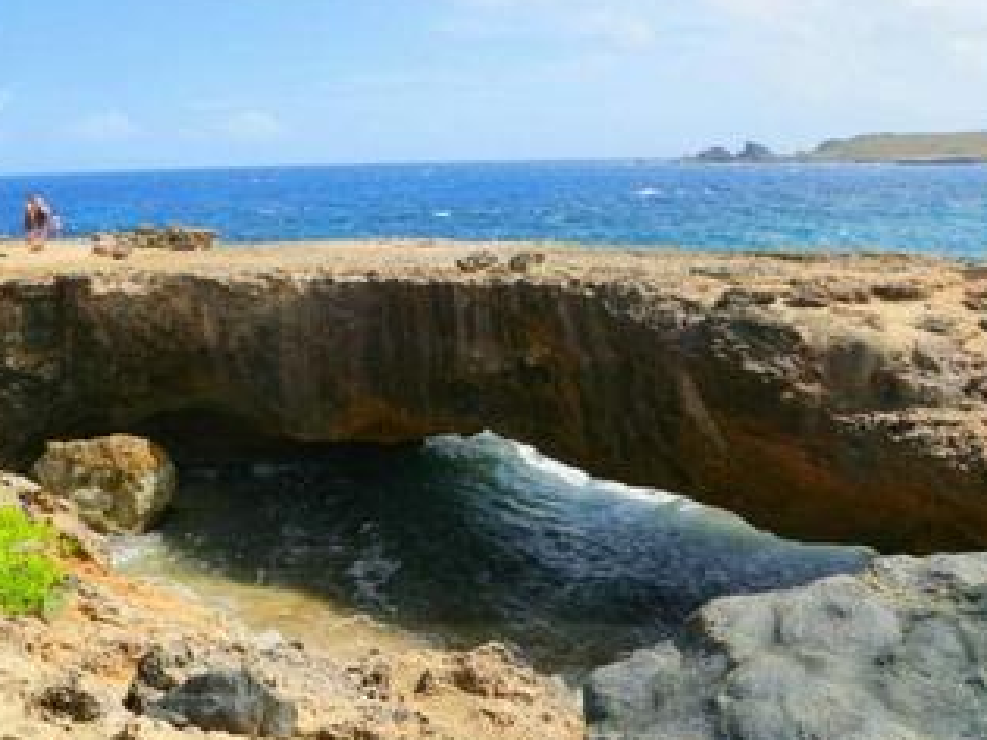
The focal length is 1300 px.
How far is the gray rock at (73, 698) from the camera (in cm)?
725.8
